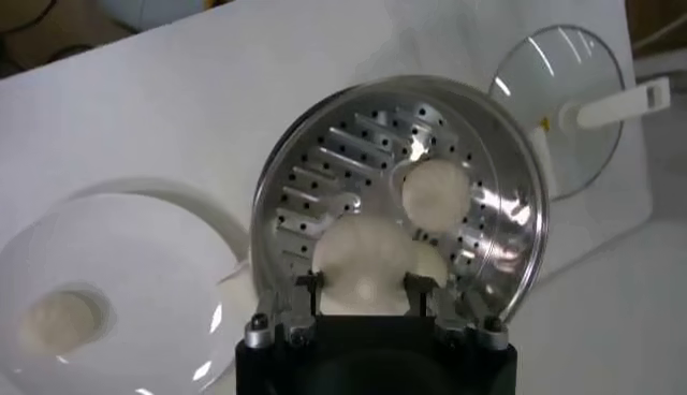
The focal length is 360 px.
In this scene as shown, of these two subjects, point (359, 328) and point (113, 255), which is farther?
point (113, 255)

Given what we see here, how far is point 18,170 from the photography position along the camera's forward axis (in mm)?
428

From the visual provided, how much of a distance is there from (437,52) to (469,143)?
8.72 inches

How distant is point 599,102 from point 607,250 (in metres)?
0.29

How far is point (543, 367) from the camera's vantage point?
0.60 metres

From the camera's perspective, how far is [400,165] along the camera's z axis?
15.27 inches

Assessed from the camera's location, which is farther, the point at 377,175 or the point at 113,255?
the point at 113,255

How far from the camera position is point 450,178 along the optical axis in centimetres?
36.3

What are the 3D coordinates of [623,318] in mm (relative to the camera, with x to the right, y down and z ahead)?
(480, 203, 614)

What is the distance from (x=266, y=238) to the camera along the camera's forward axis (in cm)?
35.3

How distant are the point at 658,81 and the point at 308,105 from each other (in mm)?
541

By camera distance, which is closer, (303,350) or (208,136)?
(303,350)

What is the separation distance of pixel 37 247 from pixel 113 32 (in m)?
0.81

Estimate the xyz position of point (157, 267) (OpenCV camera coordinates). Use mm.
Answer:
(-259, 90, 481)

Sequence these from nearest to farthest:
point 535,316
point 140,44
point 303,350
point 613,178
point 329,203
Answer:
point 303,350 < point 329,203 < point 140,44 < point 535,316 < point 613,178

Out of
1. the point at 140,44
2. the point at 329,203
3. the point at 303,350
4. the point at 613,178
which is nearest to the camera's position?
the point at 303,350

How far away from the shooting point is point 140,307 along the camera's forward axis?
0.48 metres

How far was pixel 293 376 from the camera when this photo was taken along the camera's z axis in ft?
0.42

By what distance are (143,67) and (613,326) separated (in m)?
0.83

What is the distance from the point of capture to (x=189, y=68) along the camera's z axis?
46.1 cm

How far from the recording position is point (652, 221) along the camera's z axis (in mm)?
702

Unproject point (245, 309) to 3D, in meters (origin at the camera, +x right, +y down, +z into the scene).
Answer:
(-0.096, 0.101, 0.332)
